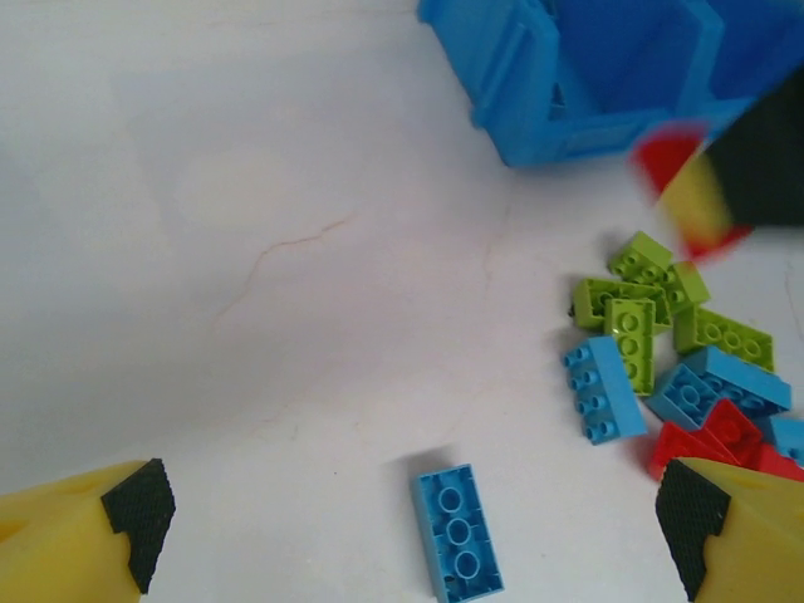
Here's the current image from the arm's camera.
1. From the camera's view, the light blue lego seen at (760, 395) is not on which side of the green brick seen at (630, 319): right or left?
left
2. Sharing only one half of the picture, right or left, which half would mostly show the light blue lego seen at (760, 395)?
right
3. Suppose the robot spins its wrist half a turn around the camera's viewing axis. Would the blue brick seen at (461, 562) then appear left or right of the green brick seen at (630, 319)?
right
